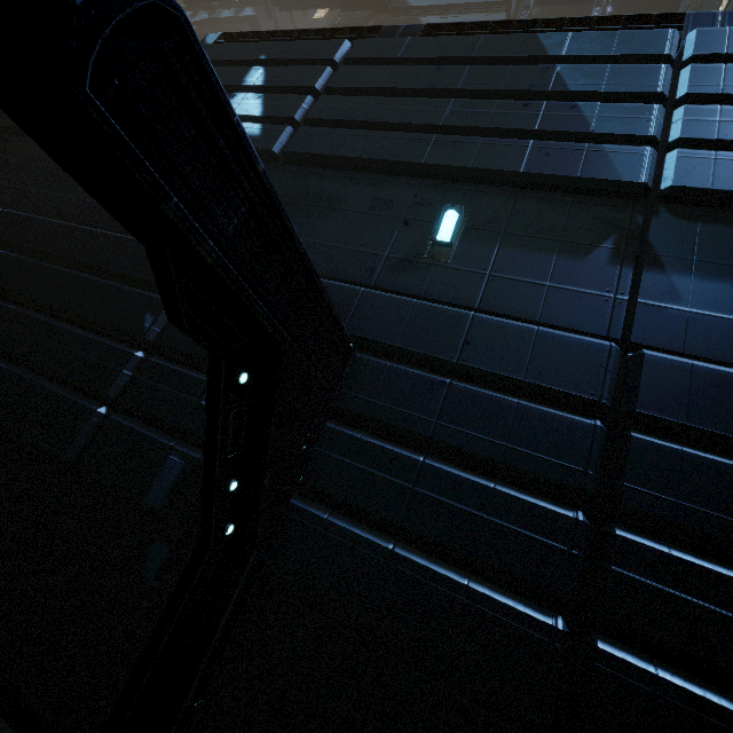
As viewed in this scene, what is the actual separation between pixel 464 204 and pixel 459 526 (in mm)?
4522

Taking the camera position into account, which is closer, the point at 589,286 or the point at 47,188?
the point at 589,286

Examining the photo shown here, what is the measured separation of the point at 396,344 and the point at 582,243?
2848 mm

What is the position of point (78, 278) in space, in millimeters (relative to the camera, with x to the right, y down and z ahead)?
(-5023, -1528, 6391)

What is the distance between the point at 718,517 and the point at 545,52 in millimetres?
7443

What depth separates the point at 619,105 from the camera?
546 centimetres

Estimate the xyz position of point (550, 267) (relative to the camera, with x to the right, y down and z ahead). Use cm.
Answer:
(241, -130, 481)

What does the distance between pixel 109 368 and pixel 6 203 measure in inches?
260

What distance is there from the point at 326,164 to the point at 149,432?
5216 millimetres

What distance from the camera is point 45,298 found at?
6.36 meters

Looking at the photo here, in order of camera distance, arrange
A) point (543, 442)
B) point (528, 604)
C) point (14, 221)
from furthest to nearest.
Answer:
point (14, 221) → point (543, 442) → point (528, 604)

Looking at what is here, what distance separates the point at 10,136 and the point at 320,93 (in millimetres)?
8912

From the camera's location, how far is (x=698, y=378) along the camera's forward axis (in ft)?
12.1

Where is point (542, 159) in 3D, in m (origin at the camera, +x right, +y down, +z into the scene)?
(2.56, -3.01, 5.33)

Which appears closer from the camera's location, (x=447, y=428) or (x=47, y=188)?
(x=447, y=428)

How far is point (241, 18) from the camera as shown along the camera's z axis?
37.3 metres

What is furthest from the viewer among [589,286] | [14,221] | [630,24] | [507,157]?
[14,221]

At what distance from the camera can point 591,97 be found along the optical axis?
5.74 m

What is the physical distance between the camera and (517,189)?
5473 mm

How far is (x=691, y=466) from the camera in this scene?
3396 millimetres

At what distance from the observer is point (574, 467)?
11.8ft

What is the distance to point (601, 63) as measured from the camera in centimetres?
605

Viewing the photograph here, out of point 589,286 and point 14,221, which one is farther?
point 14,221
